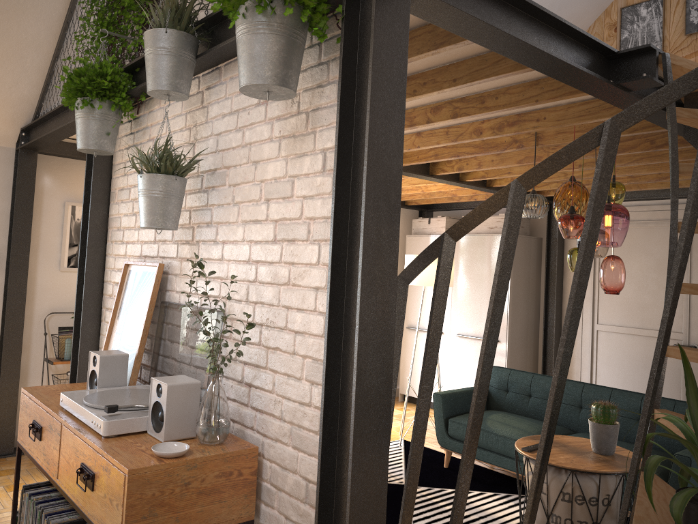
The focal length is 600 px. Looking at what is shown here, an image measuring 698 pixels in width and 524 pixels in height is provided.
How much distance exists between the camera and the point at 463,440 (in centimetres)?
470

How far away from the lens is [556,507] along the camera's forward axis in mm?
3114

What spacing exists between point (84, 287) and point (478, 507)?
2.88 meters

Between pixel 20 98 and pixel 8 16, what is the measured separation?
678 millimetres

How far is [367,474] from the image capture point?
61.3 inches

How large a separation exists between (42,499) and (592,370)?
5.14 m

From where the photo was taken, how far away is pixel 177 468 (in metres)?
1.78

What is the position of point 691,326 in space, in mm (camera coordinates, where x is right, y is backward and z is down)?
(3041, -5361, 800)

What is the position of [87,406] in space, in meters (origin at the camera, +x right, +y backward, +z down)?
(-0.93, -2.14, 0.61)

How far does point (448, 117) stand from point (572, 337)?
201cm

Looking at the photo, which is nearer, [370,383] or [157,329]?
[370,383]

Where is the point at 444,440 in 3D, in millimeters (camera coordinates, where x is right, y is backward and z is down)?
(764, -4821, 1628)

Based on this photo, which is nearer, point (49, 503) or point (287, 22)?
point (287, 22)

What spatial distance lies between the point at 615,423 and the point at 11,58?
14.9 feet

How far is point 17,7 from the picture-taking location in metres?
3.97

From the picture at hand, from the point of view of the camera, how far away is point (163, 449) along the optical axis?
6.14 feet

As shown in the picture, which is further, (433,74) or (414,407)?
(414,407)

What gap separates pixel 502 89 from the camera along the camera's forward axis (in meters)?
2.99

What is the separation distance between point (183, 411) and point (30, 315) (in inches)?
138

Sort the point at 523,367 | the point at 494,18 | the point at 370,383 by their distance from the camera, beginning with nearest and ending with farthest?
the point at 370,383 → the point at 494,18 → the point at 523,367

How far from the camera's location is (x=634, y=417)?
4277 mm

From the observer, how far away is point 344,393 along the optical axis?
1.65 m

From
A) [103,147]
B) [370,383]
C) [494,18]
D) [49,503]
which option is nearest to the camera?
[370,383]
